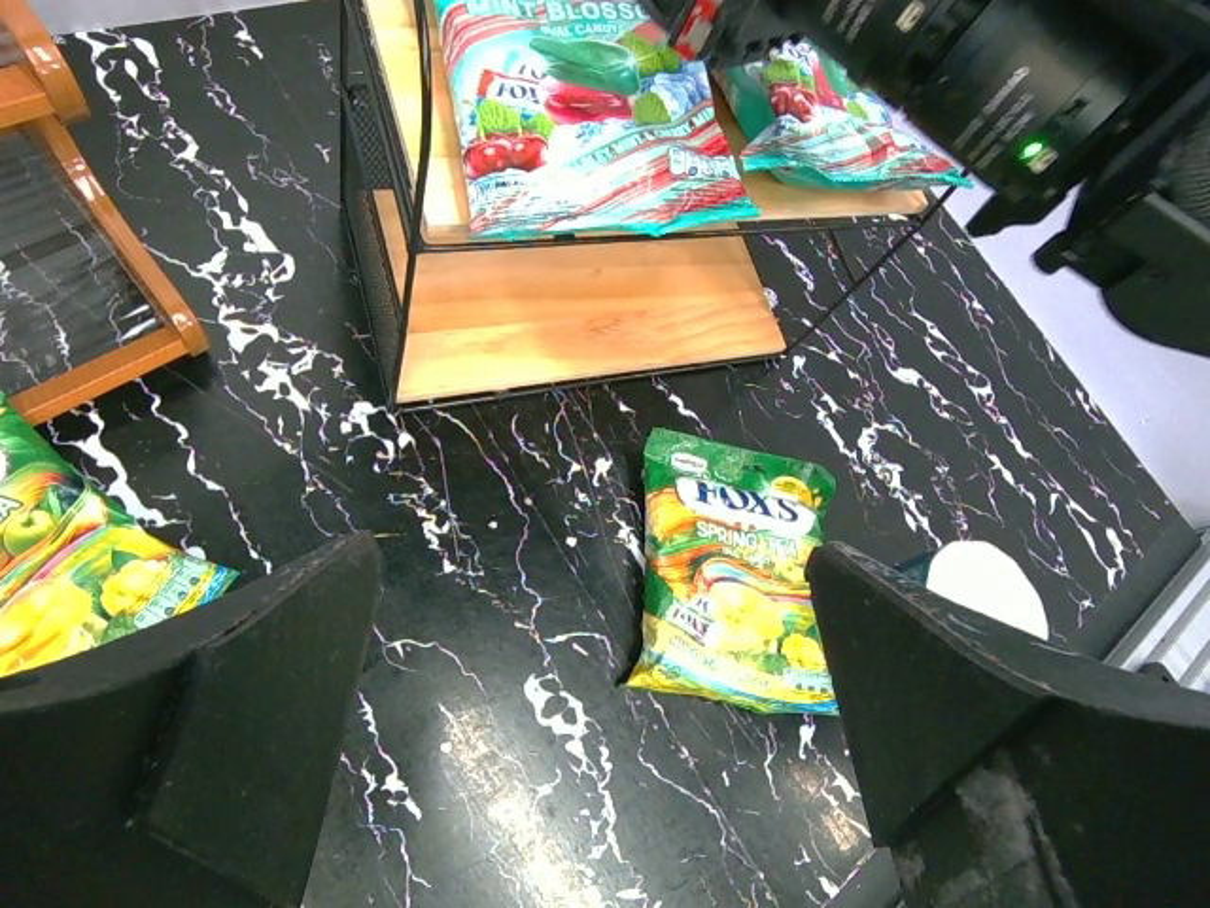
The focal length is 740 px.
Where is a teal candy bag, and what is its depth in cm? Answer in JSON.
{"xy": [590, 131], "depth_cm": 30.5}
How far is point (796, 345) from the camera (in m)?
0.571
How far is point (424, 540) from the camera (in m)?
0.424
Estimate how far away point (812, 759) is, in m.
0.452
